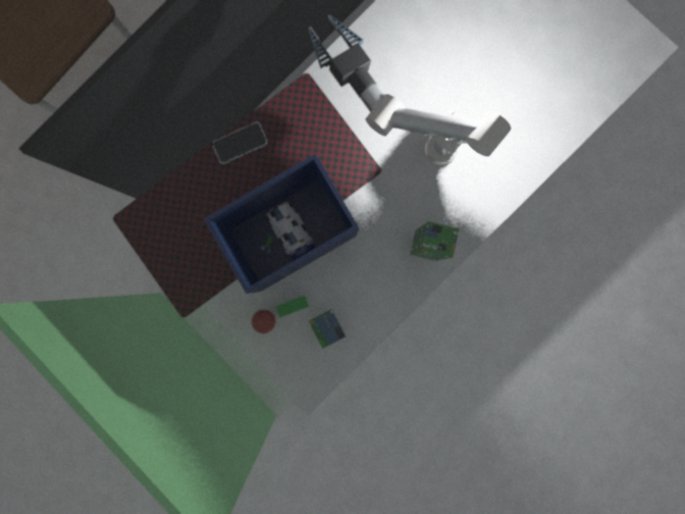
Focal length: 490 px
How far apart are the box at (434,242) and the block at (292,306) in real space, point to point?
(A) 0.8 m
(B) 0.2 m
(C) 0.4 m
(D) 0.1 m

C

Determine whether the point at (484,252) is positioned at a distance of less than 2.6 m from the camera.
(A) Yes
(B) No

A

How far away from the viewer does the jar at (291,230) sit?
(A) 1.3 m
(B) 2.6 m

A

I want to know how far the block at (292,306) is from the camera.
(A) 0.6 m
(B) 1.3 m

B

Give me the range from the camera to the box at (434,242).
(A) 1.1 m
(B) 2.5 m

A

